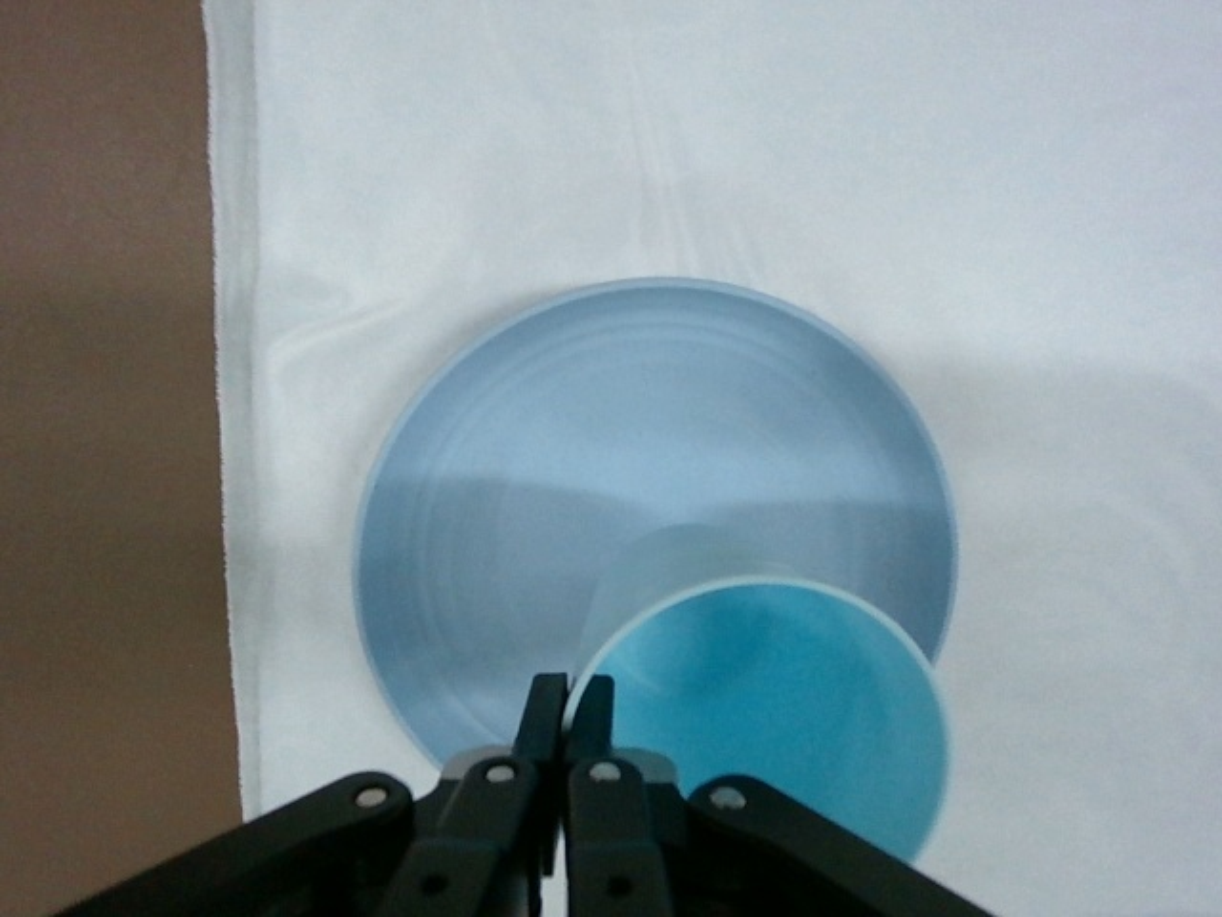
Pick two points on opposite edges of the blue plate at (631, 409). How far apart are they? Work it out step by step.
True size ≈ 19.5 cm
Opposite edges: (356, 558), (928, 437)
Apparent size = √((928 - 356)² + (558 - 437)²) = 585 px
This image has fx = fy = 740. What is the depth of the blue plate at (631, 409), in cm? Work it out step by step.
Depth = focal length × true size / apparent size = 740 × 19.5 / 585 = 24.7 cm
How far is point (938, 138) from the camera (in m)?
0.237
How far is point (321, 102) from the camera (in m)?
0.225
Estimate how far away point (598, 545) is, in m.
0.256
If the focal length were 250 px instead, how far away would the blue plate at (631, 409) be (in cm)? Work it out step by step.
Depth = focal length × true size / apparent size = 250 × 19.5 / 585 = 8.3 cm
